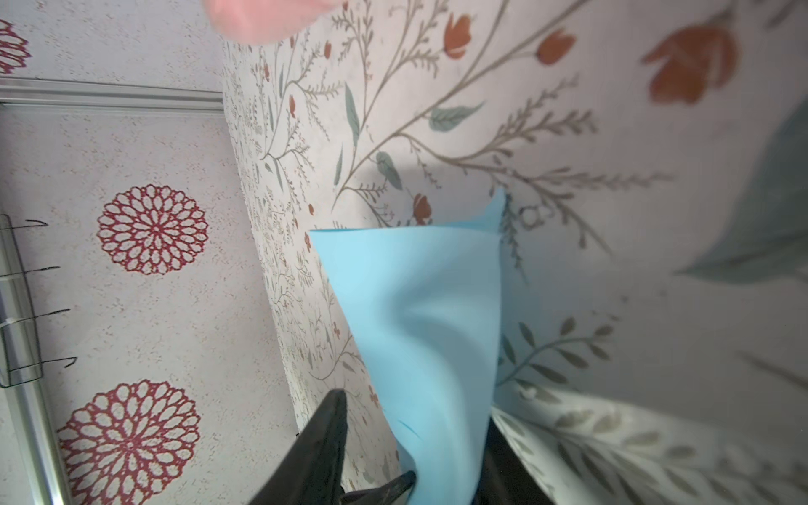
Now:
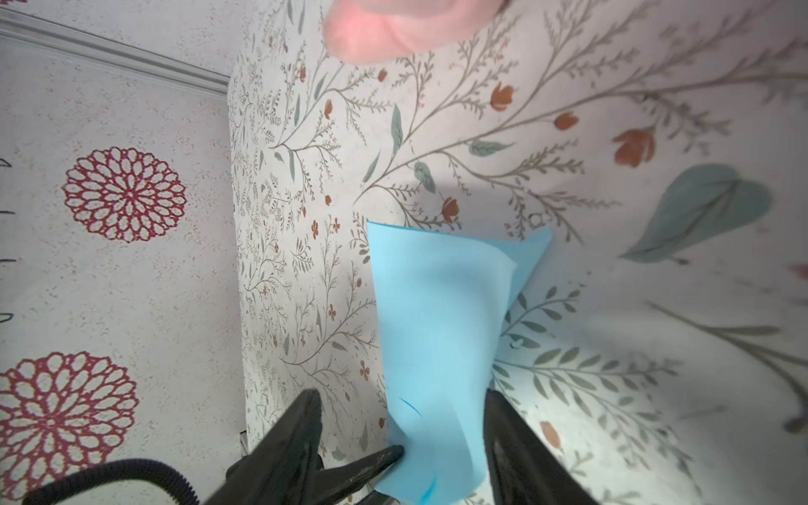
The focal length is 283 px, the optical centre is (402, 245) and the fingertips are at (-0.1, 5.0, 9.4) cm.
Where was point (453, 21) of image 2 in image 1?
out of view
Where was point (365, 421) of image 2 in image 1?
[383, 450]
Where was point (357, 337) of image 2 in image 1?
[360, 359]
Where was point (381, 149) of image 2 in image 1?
[343, 142]
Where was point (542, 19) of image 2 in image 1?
out of view
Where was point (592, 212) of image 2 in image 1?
[618, 197]
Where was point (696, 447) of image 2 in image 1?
out of view
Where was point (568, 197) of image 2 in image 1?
[575, 175]
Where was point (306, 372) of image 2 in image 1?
[328, 389]
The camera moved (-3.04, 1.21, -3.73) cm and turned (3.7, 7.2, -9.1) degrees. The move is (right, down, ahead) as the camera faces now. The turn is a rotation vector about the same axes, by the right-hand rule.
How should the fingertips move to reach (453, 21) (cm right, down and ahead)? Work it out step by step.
Same point in image 1: out of view, so can't triangulate
Estimated depth ≈ 10.4 cm
Right of the camera ≈ 1.9 cm
Down from the camera ≈ -7.7 cm
From the fingertips = (right, down, depth) − fingertips = (1.9, -7.7, 10.4) − (-0.1, 5.0, 9.4) = (2.0, -12.7, 1.0) cm
Would the fingertips close on that exact spot? no
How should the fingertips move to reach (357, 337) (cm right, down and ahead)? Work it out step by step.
Same point in image 1: (360, 359)
Lens distortion: small
With the camera's turn undone = (360, 359) rotated by (-3.7, -7.2, 9.1) degrees = (301, 373)
Shift in x = 301 − 357 = -56 px
Pixels from centre = 301 − 402 = -101 px
Depth = (focal length × move right − pixels from centre × move ahead) ÷ shift = (283 × (-3.04) − (-101) × (-3.73)) ÷ (-56) = (-860.32 − 376.73) ÷ (-56) = -1237.05 ÷ (-56) = 22.1 cm
Right of the camera ≈ -3.5 cm
Down from the camera ≈ 6.7 cm
From the fingertips = (right, down, depth) − fingertips = (-3.5, 6.7, 22.1) − (-0.1, 5.0, 9.4) = (-3.4, 1.7, 12.7) cm
Would the fingertips close on that exact spot? no
